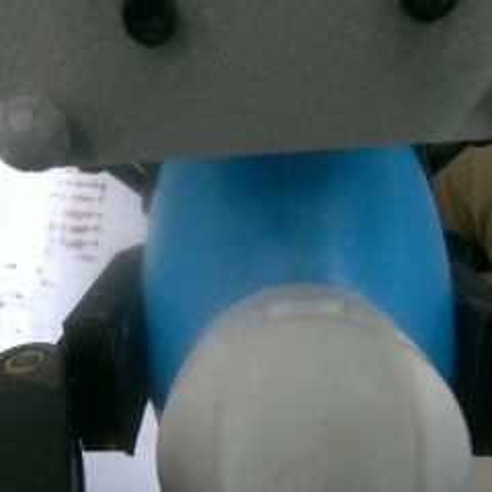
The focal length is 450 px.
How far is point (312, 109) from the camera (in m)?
0.055
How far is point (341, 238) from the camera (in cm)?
7.1
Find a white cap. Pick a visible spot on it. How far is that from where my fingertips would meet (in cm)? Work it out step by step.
Where the fingertips would meet: at (276, 276), depth ≈ 11.4 cm
White cap: at (312, 406), depth ≈ 5.3 cm
Forward = object depth - fingertip depth = 5.3 - 11.4 = -6.1 cm
Right of the fingertips ≈ -0.1 cm
Down from the fingertips ≈ 1.2 cm
Straight-line distance = √(forward² + right² + down²) = √((-6.1)² + (-0.1)² + 1.2²) = 6.2 cm
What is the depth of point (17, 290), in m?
0.344
